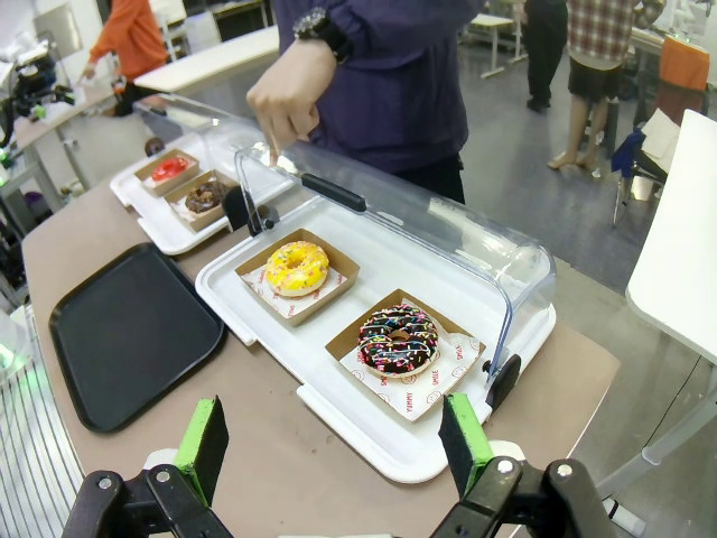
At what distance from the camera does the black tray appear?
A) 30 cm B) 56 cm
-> B
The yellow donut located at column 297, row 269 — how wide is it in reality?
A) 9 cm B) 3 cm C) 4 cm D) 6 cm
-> A
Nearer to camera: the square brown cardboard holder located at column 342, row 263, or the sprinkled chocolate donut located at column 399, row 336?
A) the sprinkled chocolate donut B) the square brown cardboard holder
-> A
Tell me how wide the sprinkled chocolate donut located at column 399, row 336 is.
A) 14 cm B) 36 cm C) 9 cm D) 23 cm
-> C
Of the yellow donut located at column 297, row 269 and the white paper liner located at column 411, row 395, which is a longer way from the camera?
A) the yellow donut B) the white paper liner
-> A
